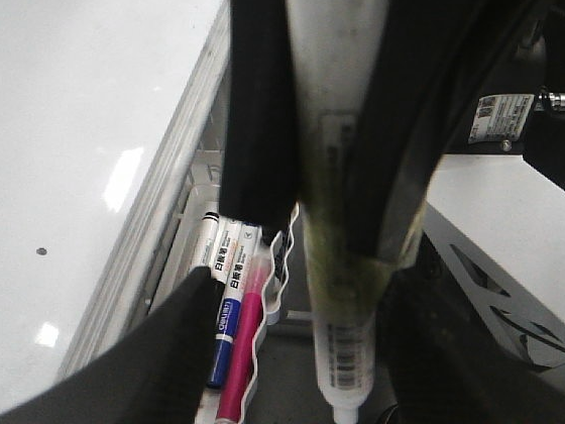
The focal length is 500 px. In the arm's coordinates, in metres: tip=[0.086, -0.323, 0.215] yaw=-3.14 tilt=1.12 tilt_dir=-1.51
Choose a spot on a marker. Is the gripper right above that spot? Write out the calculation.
Marker: pixel (231, 307)
Where the gripper would land: (300, 302)
Offset right in the picture ≈ -0.072 m
Offset up in the picture ≈ 0.127 m
Picture right, in the arm's axes = (cos(yaw), sin(yaw)) = (cos(-3.14), sin(-3.14)) = (-1.000, -0.002)
Picture up, in the arm's axes = (-sin(yaw), cos(yaw)) = (0.002, -1.000)
Move = offset right × picture right + offset up × picture up = -0.072 × (-1.000, -0.002) + 0.127 × (0.002, -1.000) = (0.072, -0.127) m
New position = tip + move = (0.086, -0.323) + (0.072, -0.127) = (0.158, -0.450) m
Distance to move = √(0.072² + (-0.127)²) = 0.146 m
Lined up (within 0.02 m)? 0.146 ≥ 0.02, so no
